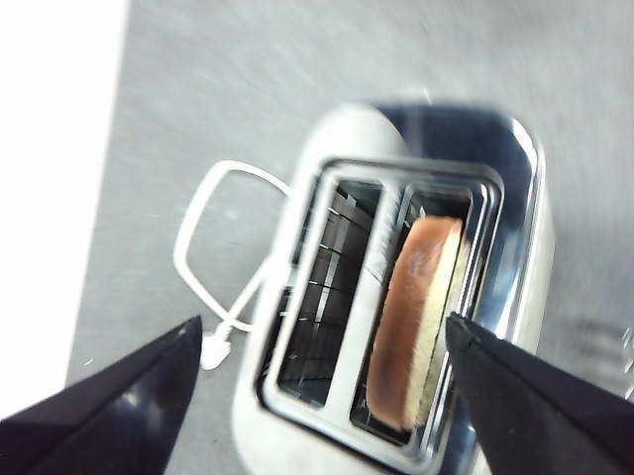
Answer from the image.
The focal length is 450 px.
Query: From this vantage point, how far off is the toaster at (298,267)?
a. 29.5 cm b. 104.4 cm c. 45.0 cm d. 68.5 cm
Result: a.
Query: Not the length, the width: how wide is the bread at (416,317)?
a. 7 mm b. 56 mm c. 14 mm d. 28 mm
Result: d.
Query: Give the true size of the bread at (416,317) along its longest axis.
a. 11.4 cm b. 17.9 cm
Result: a.
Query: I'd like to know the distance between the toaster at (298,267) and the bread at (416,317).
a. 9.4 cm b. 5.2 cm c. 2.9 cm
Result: a.
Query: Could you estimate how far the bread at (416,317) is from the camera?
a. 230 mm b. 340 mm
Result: a.
